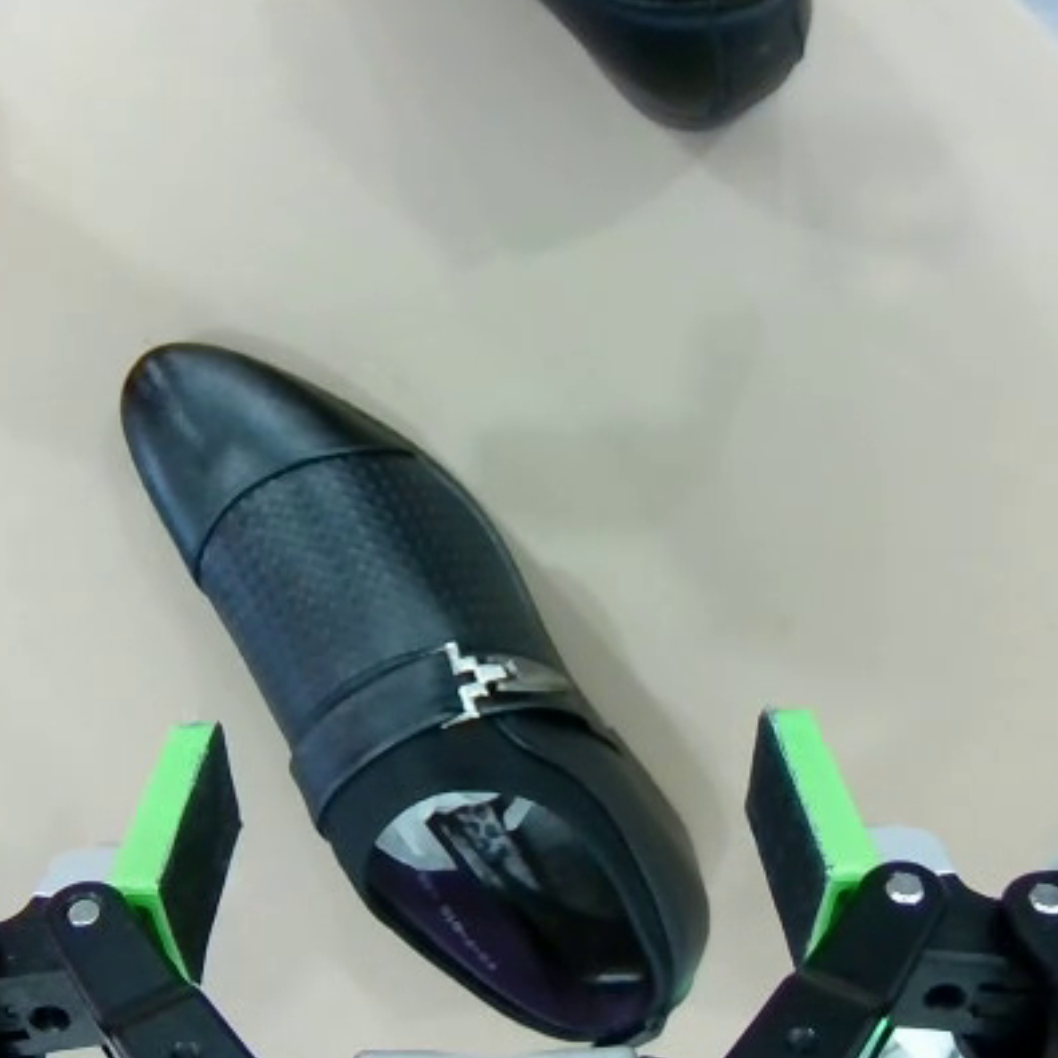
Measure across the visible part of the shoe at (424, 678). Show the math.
Real span: about 8.9 cm
Edges: (292, 761), (535, 609)
Apparent span = sqrt((535 - 292)^2 + (761 - 609)^2) = 287 px
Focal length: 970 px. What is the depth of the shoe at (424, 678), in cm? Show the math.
Distance from the camera = focal length * real span / apparent span = 970 * 8.9 / 287 = 30.1 cm
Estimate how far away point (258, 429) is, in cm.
30.5
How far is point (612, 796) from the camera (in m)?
0.266
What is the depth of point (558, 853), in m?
0.306
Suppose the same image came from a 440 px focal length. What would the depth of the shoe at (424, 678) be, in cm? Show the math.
Distance from the camera = focal length * real span / apparent span = 440 * 8.9 / 287 = 13.6 cm
